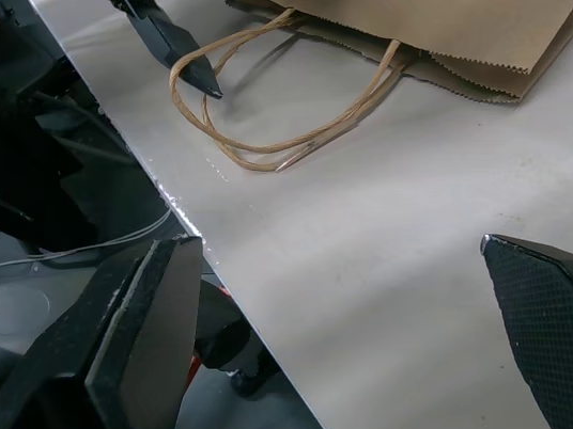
Q: Is distance camera to pixel x=544, y=345 smaller than 0.056 meters? Write 1 for yes and 0 for no.
A: 0
Q: In terms of distance from the camera, by what margin does pixel x=508, y=313 exceed pixel x=568, y=295? (Unit: m) Digits only.
A: 0.022
Q: Pixel x=571, y=237 — depth? (Unit: m) Digits only.
A: 0.139
Q: In terms of distance to the camera, which is greater: pixel x=326, y=287 or pixel x=218, y=163?
A: pixel x=218, y=163
Q: What is the depth value of pixel x=428, y=297? (Unit: m) Digits only.
A: 0.144
